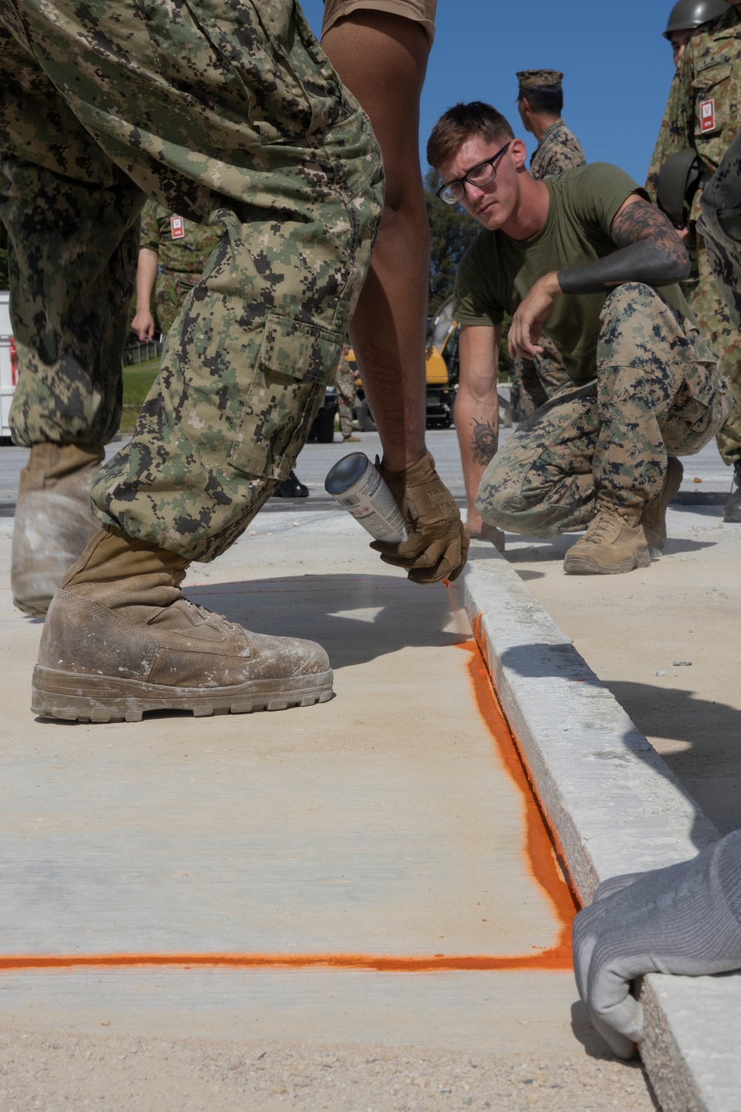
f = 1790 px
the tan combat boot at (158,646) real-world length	1.2 ft
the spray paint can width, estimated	0.2 ft
